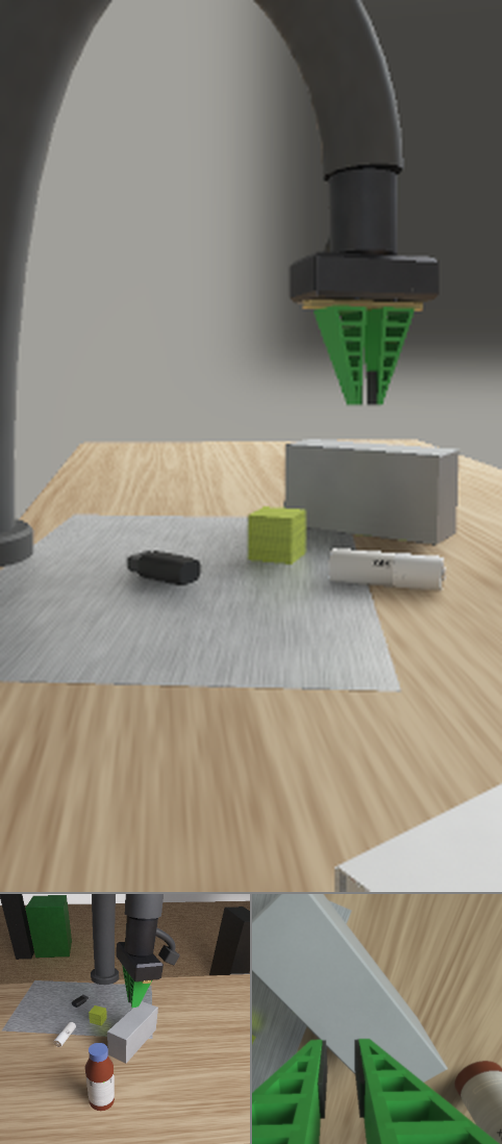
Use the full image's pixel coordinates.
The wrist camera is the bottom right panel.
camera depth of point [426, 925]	190 millimeters
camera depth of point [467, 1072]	253 millimeters
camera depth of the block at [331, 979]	126 millimeters
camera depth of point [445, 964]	206 millimeters
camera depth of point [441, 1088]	268 millimeters
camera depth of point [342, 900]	172 millimeters
